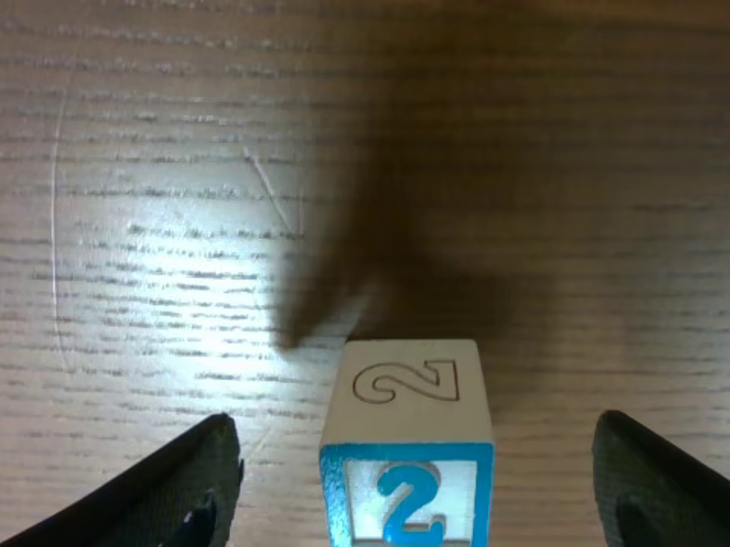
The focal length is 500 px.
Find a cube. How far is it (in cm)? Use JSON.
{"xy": [408, 442], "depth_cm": 8.0}
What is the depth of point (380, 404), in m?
0.088
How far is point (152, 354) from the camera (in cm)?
11.0
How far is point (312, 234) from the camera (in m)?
0.097
